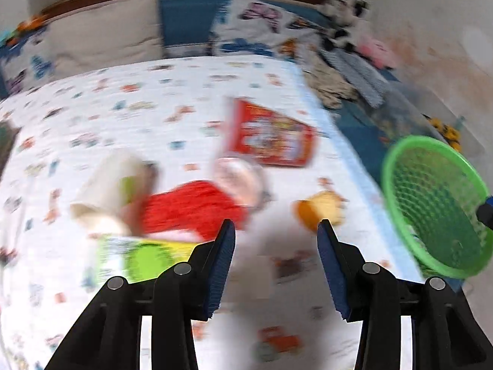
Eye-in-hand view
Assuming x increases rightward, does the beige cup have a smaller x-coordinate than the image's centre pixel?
yes
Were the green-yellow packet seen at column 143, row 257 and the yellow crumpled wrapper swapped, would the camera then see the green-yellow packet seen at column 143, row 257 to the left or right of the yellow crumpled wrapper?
right
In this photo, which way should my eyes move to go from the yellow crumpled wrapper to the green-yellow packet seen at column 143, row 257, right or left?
left
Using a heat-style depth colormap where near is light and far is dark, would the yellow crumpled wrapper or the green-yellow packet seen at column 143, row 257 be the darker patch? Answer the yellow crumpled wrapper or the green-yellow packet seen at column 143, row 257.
the yellow crumpled wrapper
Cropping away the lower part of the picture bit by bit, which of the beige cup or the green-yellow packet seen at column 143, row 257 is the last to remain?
the beige cup
